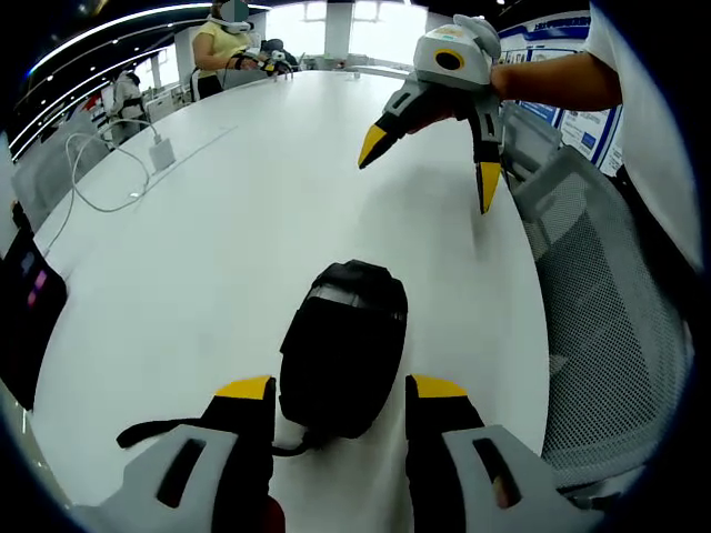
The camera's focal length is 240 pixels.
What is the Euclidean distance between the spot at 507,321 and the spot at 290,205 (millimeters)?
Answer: 258 millimeters
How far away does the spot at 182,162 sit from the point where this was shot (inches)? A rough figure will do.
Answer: 13 inches
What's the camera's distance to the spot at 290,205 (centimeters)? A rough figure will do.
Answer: 25 centimeters
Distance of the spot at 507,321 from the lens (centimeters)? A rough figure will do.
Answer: 18 centimeters
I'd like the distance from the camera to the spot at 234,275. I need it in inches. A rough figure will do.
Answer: 8 inches
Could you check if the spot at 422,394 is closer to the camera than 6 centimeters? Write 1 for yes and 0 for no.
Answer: 0
